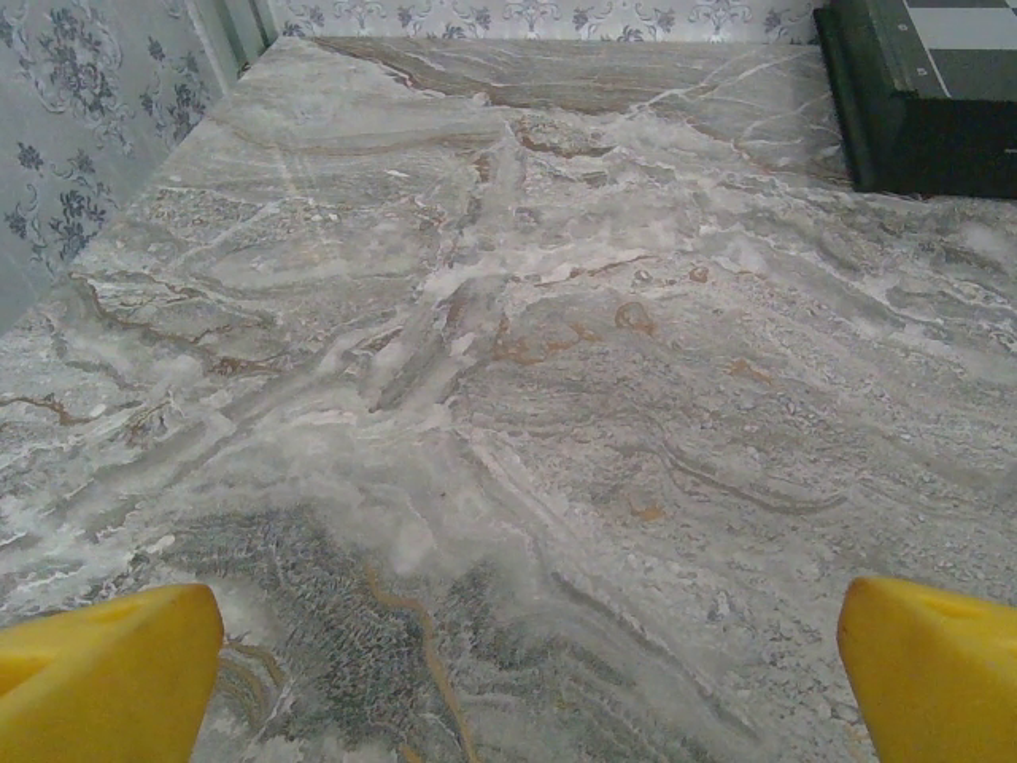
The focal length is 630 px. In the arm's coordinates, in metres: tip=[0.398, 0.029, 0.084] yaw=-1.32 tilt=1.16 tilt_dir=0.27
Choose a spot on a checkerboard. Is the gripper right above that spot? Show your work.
Checkerboard: pixel (922, 97)
Where the gripper would land: (536, 723)
Gap right in the picture: about 0.144 m
Gap up in the picture: about 0.193 m
Picture right, in the arm's axes = (cos(yaw), sin(yaw)) = (cos(-1.32), sin(-1.32)) = (0.248, -0.969)
Picture up, in the arm's axes = (-sin(yaw), cos(yaw)) = (0.969, 0.248)
Move = gap right * picture right + gap up * picture up = 0.144 * (0.248, -0.969) + 0.193 * (0.969, 0.248) = (0.223, -0.092) m
Goal = tip + move = (0.398, 0.029) + (0.223, -0.092) = (0.621, -0.063) m
Distance to move = sqrt(0.223^2 + (-0.092)^2) = 0.241 m
Lined up (within 0.02 m)? 0.241 >= 0.02, so no
